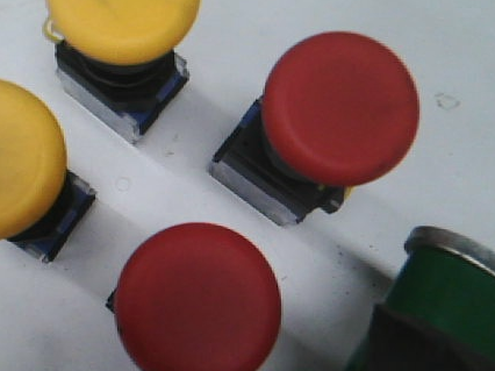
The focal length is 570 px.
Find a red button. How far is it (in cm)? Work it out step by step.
Position in the image: (196, 301)
Endpoints: (138, 248), (257, 366)
Apparent span = sqrt((257 - 138)^2 + (366 - 248)^2) = 168 px
Physical span: about 3.8 cm
Depth = focal length * physical span / apparent span = 570 * 3.8 / 168 = 12.9 cm
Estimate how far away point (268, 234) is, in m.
0.208
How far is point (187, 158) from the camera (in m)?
0.210
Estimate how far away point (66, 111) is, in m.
0.209
